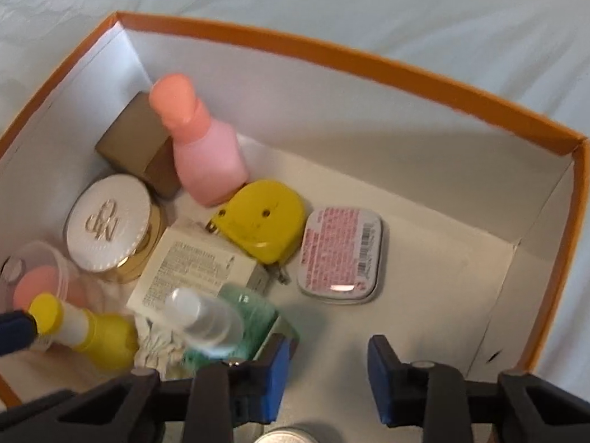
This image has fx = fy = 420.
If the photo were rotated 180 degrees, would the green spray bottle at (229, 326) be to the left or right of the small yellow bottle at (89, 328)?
Left
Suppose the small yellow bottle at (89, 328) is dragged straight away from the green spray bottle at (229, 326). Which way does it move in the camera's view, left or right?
Left
